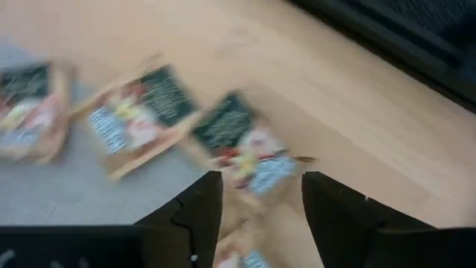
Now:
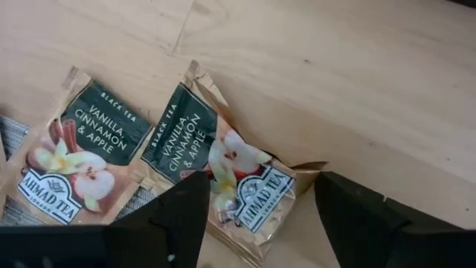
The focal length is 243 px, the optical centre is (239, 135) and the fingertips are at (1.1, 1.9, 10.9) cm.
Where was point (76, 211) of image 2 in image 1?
[122, 145]
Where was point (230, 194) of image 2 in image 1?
[249, 169]
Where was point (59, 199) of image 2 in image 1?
[113, 135]
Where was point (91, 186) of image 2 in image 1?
[139, 133]
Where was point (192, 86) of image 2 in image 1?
[240, 95]
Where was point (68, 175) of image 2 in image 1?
[125, 121]
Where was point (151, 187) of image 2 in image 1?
[187, 146]
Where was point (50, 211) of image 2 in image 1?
[102, 141]
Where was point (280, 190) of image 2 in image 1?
[283, 171]
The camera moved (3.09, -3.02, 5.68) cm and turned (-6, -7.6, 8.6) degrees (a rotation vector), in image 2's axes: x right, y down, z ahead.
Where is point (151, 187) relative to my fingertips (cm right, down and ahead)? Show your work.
Match in image 1: (187, 146)
Lens distortion: small
Corrected for the turn = (187, 146) rotated by (6, 7.6, -8.6) degrees = (220, 126)
Shift in x = 220 - 151 = 69 px
Pixels from centre = 220 - 239 = -19 px
Depth = (focal length * move right - pixels from centre * move ahead) / shift = (243 * 3.09 - (-19) * 5.68) / 69 = (750.87 - (-107.92)) / 69 = 858.79 / 69 = 12.4 cm
Right of the camera = (x - centre x) * depth / focal length = (151 - 239) * 12.4 / 243 = -4.5 cm
Down from the camera = (y - centre y) * depth / focal length = (187 - 135) * 12.4 / 243 = 2.7 cm
From the fingertips = (right, down, depth) - fingertips = (-4.5, 2.7, 12.4) - (1.1, 1.9, 10.9) = (-5.6, 0.8, 1.5) cm
Would closing now pinch that exact spot? no
